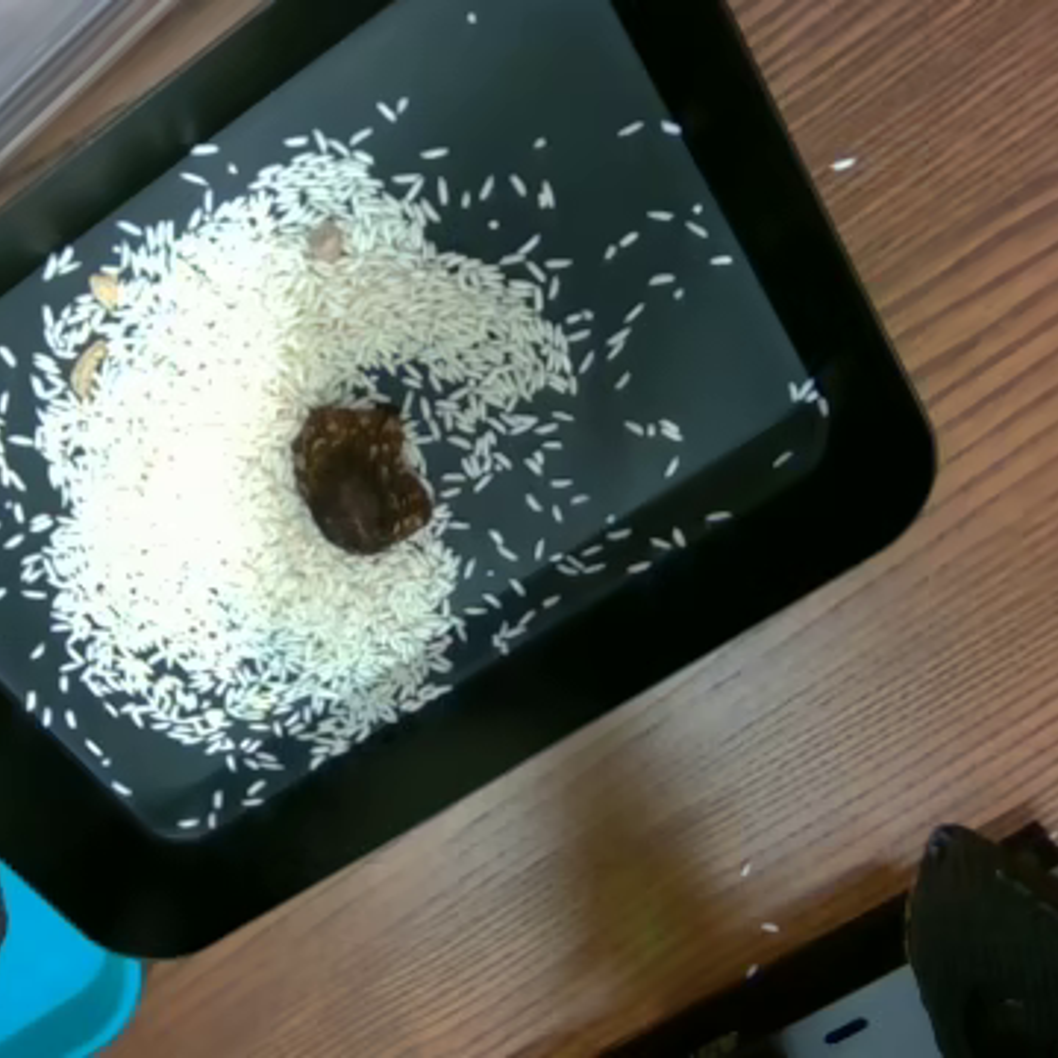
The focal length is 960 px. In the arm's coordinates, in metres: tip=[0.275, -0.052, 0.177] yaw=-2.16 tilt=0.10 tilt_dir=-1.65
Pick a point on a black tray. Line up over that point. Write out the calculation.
Black tray: at (154, 886)
Where the gripper would land: (395, 408)
Gap right in the picture ≈ -0.079 m
Gap up in the picture ≈ -0.150 m
Picture right, in the arm's axes = (cos(yaw), sin(yaw)) = (cos(-2.16), sin(-2.16)) = (-0.556, -0.831)
Picture up, in the arm's axes = (-sin(yaw), cos(yaw)) = (0.831, -0.556)
Move = gap right * picture right + gap up * picture up = -0.079 * (-0.556, -0.831) + (-0.150) * (0.831, -0.556) = (-0.081, 0.149) m
Goal = tip + move = (0.275, -0.052) + (-0.081, 0.149) = (0.194, 0.097) m
Length of the move = sqrt((-0.081)^2 + 0.149^2) = 0.170 m
Lined up to begin with (within 0.02 m)? 0.170 >= 0.02, so no
